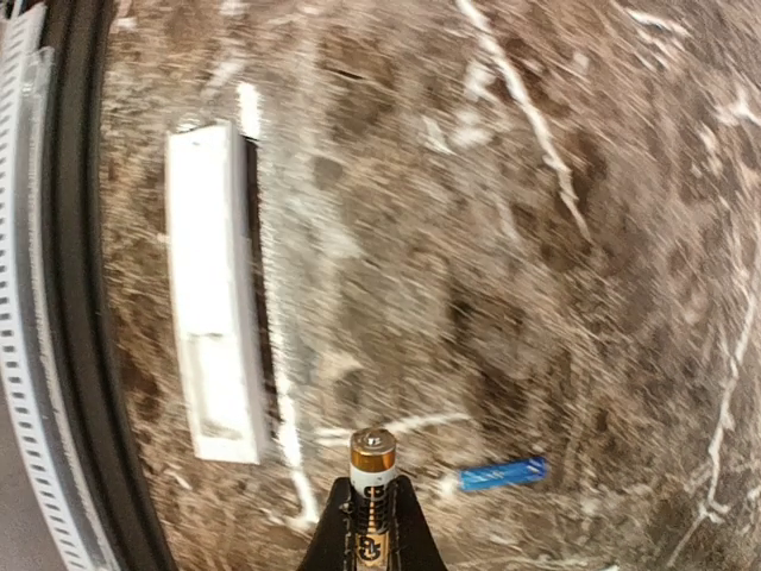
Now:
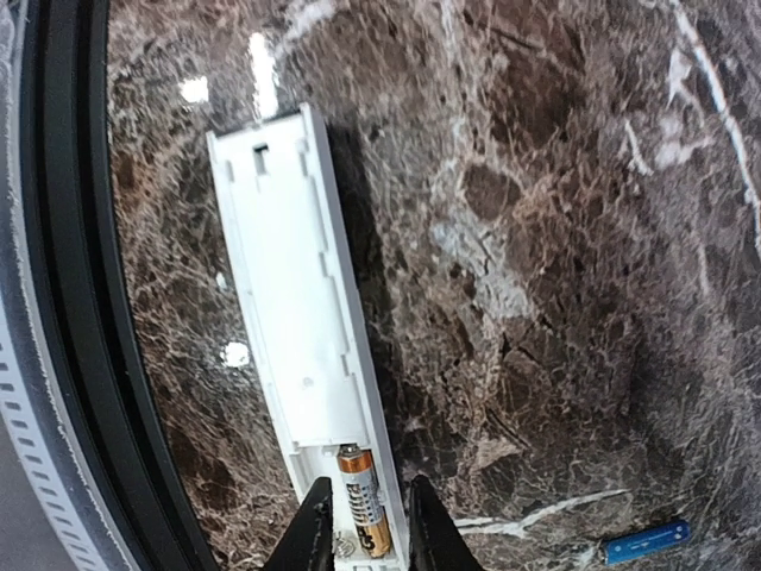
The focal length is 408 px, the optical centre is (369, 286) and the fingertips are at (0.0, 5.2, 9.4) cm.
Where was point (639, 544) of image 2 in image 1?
[496, 475]
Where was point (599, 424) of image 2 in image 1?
[428, 347]
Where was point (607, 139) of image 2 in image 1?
[410, 131]
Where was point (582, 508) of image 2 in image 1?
[429, 430]
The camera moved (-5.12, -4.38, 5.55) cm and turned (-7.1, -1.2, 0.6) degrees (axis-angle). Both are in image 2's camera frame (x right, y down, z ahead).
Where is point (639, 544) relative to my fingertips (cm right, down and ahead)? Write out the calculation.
In image 1: (496, 475)
Lens distortion: too large to triangulate
Estimated depth ≈ 12.0 cm
Right of the camera ≈ 11.3 cm
Down from the camera ≈ 10.8 cm
From the fingertips = (right, down, depth) − fingertips = (11.3, 10.8, 12.0) − (0.0, 5.2, 9.4) = (11.3, 5.6, 2.6) cm
Between the fingers? no
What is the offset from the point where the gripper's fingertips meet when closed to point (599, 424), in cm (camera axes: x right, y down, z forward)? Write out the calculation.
In image 1: (428, 347)
Lens distortion: too large to triangulate
Estimated depth ≈ 12.1 cm
Right of the camera ≈ 8.0 cm
Down from the camera ≈ 4.8 cm
From the fingertips = (right, down, depth) − fingertips = (8.0, 4.8, 12.1) − (0.0, 5.2, 9.4) = (8.0, -0.4, 2.7) cm
Between the fingers? no
